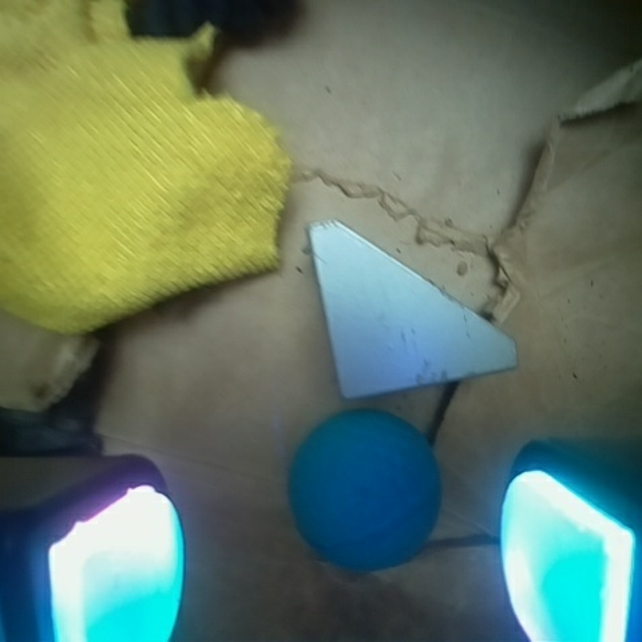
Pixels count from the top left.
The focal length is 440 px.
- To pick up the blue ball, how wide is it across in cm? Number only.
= 4.1
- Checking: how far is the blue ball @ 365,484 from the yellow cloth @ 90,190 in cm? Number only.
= 9.9
